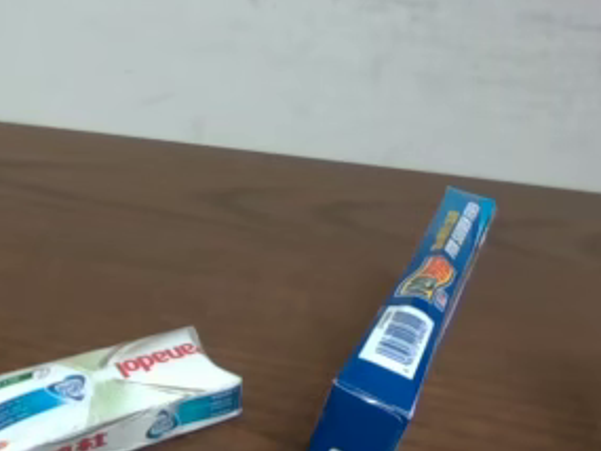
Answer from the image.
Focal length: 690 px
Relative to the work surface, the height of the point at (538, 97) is 79 millimetres.
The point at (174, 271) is 0 millimetres above the work surface.
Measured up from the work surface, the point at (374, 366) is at 103 millimetres.
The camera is 245 millimetres above the work surface.
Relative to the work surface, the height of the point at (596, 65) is 109 millimetres.
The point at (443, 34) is 121 millimetres above the work surface.
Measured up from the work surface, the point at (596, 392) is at 0 millimetres.
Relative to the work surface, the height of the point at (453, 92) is 76 millimetres.
